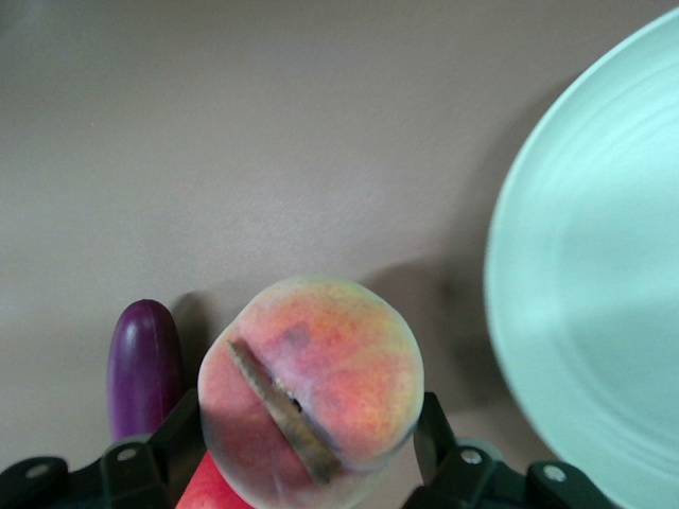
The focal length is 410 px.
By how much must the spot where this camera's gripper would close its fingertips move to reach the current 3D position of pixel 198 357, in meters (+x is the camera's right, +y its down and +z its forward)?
(-0.077, 0.003, 0.087)

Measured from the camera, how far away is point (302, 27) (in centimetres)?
22.5

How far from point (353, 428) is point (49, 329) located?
260mm

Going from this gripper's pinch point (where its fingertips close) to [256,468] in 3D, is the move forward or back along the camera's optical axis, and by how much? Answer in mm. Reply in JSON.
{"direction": "back", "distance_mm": 43}

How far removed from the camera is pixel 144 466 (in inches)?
4.12

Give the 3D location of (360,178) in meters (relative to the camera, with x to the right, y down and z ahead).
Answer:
(0.010, -0.042, 0.222)

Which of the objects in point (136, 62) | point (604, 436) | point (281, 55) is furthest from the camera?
point (136, 62)

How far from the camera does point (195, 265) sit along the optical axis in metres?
0.249

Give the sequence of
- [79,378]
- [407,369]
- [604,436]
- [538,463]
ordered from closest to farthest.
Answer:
[538,463] → [407,369] → [604,436] → [79,378]

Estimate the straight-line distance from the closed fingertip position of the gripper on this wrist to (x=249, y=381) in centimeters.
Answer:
4.8

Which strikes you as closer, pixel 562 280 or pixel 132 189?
pixel 562 280

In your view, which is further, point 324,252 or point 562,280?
point 324,252

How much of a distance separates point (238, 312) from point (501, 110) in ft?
0.593

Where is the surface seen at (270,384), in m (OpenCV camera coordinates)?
(-0.022, 0.039, 0.124)

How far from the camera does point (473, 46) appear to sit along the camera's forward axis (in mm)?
204

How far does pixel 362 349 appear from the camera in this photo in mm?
123

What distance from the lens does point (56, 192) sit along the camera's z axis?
0.270 metres

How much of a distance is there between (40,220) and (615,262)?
34.3 cm

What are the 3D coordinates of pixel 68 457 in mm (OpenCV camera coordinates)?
(-188, 139, 280)

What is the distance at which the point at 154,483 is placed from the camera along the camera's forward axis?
0.094 m

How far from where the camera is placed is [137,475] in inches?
3.95

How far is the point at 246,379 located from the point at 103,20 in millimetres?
256

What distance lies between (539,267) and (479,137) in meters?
0.071

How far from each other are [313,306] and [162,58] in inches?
8.10

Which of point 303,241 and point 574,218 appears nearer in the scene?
point 574,218

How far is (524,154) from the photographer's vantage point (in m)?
0.173

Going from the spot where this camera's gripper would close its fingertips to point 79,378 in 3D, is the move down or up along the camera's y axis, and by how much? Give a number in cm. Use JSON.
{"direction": "down", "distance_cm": 2.3}
